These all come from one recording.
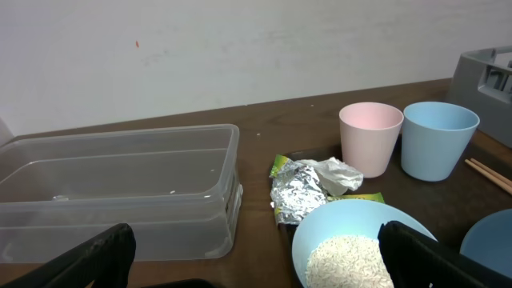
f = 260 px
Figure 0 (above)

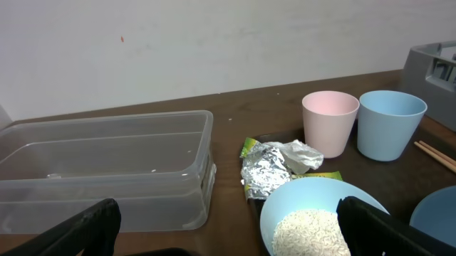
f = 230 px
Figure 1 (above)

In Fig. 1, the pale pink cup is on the right.
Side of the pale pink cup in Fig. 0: right.
